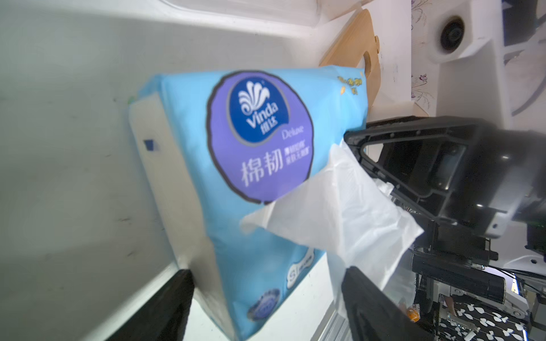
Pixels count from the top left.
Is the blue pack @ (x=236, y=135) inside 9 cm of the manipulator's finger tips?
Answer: yes
